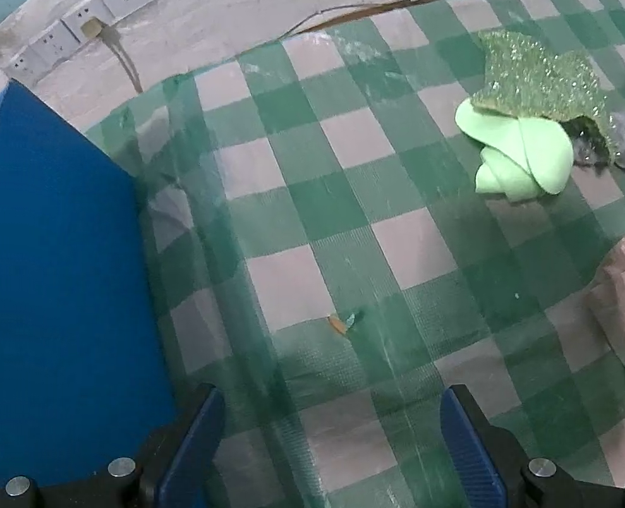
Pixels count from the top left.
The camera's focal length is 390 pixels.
The worktop at (320, 216) sits 18.2cm from the camera.
When the surface at (101, 356) and the surface at (491, 487) are compared by distance to the camera, the closer is the surface at (491, 487).
The surface at (536, 265) and the surface at (469, 0) differ in depth, and the closer of them is the surface at (536, 265).
The surface at (239, 282) sits 17.0cm from the camera.
